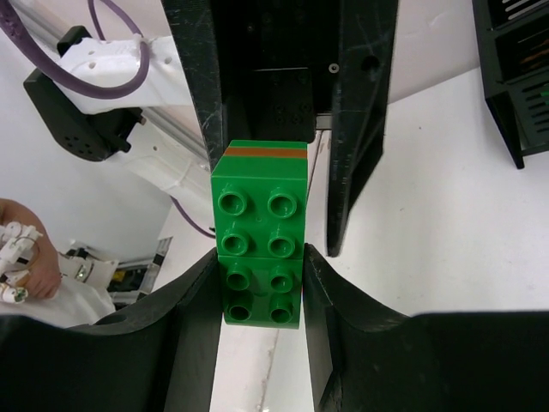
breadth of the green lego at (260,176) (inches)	1.2
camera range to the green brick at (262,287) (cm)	12.8
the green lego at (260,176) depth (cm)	11.1
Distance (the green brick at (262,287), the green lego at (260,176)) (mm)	44
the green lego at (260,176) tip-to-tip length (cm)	7.3
